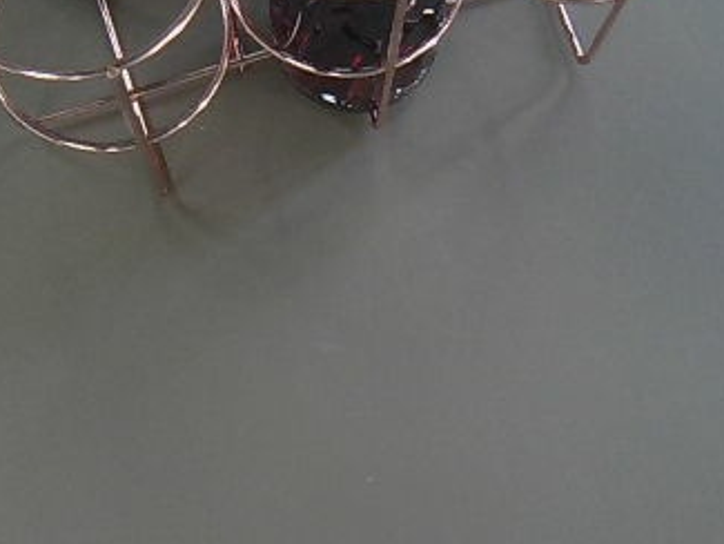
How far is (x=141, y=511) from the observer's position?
378 millimetres

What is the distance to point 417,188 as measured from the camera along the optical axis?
415mm

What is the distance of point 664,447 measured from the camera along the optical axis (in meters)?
0.395

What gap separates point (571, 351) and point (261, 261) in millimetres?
125

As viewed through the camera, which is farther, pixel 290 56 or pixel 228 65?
pixel 228 65

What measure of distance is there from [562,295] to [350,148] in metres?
0.102

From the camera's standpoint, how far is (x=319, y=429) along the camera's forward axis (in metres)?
0.389

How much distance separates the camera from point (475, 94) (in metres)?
0.426

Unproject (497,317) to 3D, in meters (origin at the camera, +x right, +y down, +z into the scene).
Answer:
(0.053, 0.018, 0.404)

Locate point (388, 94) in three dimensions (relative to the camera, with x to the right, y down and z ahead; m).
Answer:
(0.010, -0.066, 0.397)

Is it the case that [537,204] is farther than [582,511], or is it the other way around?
[537,204]

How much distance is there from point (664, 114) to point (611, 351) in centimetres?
10.0

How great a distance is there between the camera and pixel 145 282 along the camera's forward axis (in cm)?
39.9

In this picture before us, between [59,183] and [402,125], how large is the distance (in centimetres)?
13.7

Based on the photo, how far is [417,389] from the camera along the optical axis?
0.395 m

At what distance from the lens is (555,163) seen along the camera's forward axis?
0.420 metres

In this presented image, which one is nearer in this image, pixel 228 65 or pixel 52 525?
pixel 52 525

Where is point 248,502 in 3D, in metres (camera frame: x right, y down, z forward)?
(-0.043, 0.086, 0.381)

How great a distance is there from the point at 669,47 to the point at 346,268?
16.2 centimetres

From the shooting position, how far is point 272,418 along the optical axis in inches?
15.32
